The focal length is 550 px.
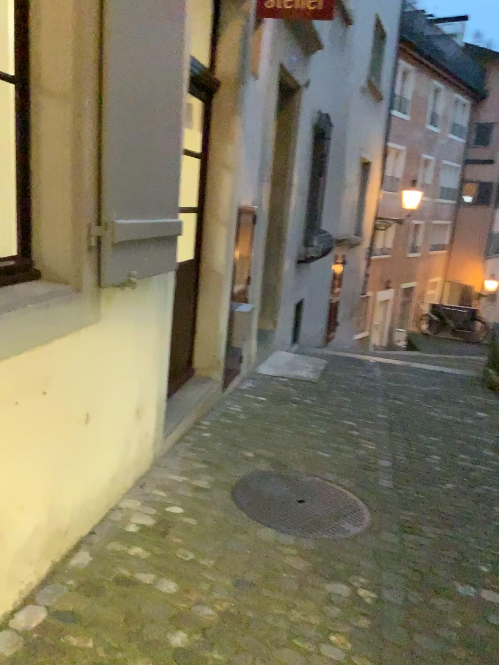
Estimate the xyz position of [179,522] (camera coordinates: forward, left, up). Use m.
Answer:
(2.42, 0.31, -0.87)

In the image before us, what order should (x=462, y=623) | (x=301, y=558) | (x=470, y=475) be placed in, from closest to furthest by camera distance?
(x=462, y=623) < (x=301, y=558) < (x=470, y=475)

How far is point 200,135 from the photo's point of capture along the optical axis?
394 cm

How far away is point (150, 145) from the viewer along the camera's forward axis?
2.09 m

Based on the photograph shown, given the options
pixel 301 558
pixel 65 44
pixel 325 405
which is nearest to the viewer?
pixel 65 44

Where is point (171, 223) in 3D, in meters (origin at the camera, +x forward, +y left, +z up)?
(2.20, 0.31, 0.41)

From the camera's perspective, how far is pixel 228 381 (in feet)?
14.1

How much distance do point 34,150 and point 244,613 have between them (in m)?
1.72

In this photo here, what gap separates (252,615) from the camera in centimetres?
187

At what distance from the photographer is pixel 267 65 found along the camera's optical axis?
434 centimetres

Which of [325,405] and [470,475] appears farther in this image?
[325,405]

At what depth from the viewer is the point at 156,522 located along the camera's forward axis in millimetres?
2396

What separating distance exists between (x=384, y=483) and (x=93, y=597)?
186 centimetres

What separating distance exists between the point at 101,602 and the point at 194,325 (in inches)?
98.3

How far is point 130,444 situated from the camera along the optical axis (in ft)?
8.34

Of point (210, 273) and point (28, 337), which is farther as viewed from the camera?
point (210, 273)

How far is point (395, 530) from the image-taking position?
2.64m

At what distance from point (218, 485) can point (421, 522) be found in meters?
1.04

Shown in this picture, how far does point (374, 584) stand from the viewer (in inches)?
85.0

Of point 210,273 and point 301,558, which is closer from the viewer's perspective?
point 301,558

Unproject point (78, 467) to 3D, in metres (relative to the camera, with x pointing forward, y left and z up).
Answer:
(2.12, 0.66, -0.55)

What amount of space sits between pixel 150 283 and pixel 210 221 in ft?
4.77

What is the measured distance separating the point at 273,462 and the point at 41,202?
2040 millimetres
